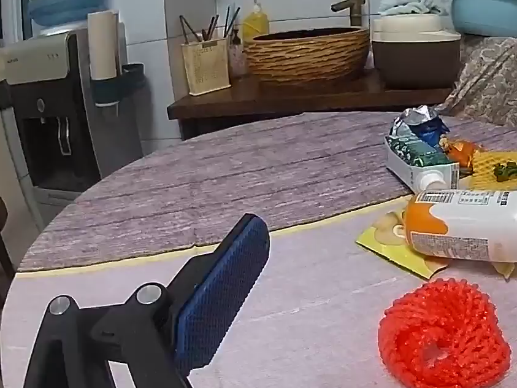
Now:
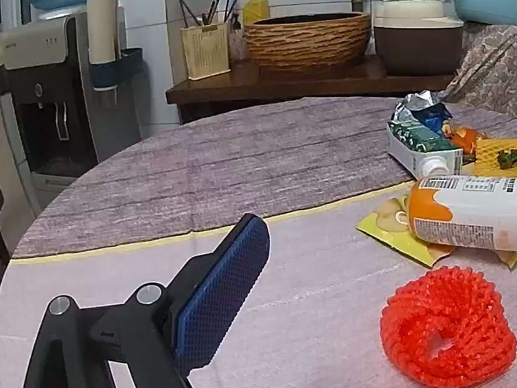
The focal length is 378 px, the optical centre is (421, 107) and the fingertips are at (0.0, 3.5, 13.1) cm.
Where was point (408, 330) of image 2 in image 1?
[404, 340]
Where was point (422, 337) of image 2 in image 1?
[418, 347]
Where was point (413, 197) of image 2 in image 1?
[410, 211]
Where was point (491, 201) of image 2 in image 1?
[486, 214]
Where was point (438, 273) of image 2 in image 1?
[434, 285]
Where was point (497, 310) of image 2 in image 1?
[491, 321]
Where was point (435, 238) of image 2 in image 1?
[431, 251]
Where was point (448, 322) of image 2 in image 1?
[444, 332]
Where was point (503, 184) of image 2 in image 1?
[497, 197]
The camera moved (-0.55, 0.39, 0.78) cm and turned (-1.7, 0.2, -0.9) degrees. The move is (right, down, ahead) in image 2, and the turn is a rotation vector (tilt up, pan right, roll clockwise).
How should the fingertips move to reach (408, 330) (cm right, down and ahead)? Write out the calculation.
Same point in image 1: (404, 340)
Lens distortion: too large to triangulate
Depth ≈ 18.8 cm
Right of the camera ≈ -0.8 cm
Down from the camera ≈ 12.7 cm
From the fingertips = (right, down, depth) - fingertips = (-0.8, 12.7, 18.8) - (0.0, 3.5, 13.1) = (-0.8, 9.2, 5.7) cm
Would the fingertips close on that exact spot? no
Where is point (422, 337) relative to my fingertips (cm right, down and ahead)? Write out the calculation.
Same point in image 1: (418, 347)
Lens distortion: too large to triangulate
Depth ≈ 18.1 cm
Right of the camera ≈ 0.1 cm
Down from the camera ≈ 12.7 cm
From the fingertips = (right, down, depth) - fingertips = (0.1, 12.7, 18.1) - (0.0, 3.5, 13.1) = (0.1, 9.2, 5.0) cm
Would the fingertips close on that exact spot? no
